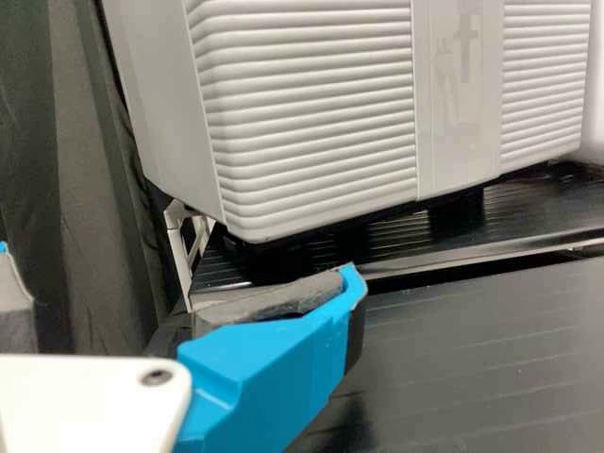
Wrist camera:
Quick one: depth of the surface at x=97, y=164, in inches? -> 35.1 inches.
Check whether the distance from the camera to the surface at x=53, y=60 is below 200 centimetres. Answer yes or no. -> Yes.
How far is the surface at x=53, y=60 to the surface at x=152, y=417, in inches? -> 39.2 inches.
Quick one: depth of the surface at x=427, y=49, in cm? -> 32.7 centimetres.
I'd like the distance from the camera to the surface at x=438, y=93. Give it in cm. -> 34.1 centimetres.
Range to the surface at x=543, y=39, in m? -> 0.392 metres.
